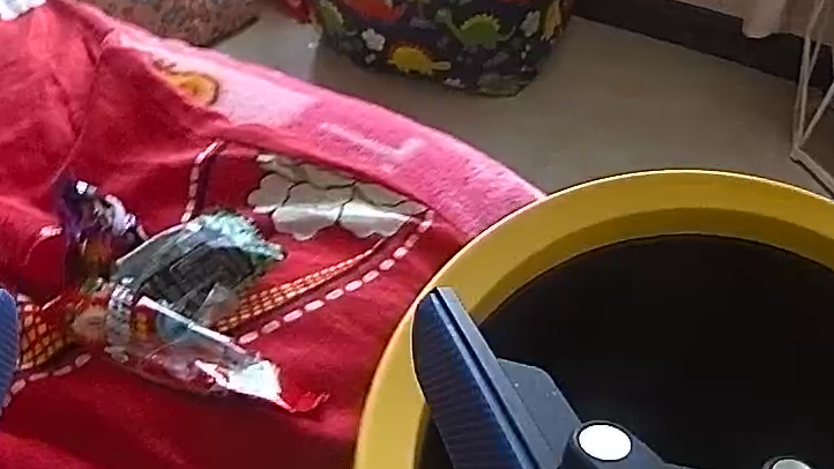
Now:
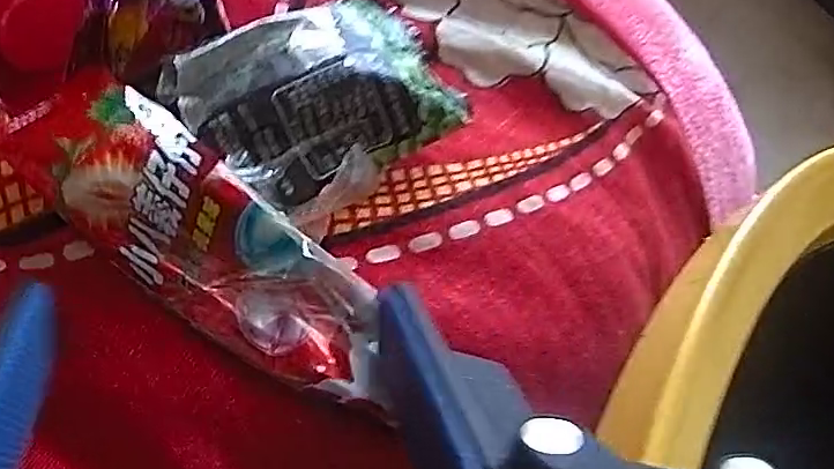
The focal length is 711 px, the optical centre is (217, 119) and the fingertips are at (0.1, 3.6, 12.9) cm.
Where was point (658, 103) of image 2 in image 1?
[428, 217]
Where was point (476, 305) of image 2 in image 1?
[305, 353]
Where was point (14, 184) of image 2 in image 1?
[47, 336]
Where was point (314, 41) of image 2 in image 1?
[189, 237]
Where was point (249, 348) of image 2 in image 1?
[175, 381]
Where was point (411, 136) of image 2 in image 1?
[251, 274]
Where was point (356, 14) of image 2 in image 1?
[213, 219]
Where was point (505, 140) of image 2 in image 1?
[316, 265]
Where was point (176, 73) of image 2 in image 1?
[119, 267]
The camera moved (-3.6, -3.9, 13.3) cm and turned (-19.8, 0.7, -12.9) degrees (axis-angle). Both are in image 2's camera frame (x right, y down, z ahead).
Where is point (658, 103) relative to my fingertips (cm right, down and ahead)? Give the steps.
Same point in image 1: (428, 217)
Lens distortion: too large to triangulate
Depth by eye ≈ 17.4 cm
Right of the camera ≈ 12.6 cm
Down from the camera ≈ -0.5 cm
Offset = (right, down, depth) − fingertips = (12.6, -0.5, 17.4) − (0.1, 3.6, 12.9) = (12.5, -4.1, 4.5) cm
Would the fingertips close on that exact spot? no
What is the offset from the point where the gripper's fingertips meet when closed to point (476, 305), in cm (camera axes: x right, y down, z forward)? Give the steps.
Same point in image 1: (305, 353)
Lens distortion: too large to triangulate
Depth by eye ≈ 14.1 cm
Right of the camera ≈ 5.5 cm
Down from the camera ≈ 4.0 cm
Offset = (right, down, depth) − fingertips = (5.5, 4.0, 14.1) − (0.1, 3.6, 12.9) = (5.4, 0.4, 1.2) cm
Would the fingertips close on that exact spot? no
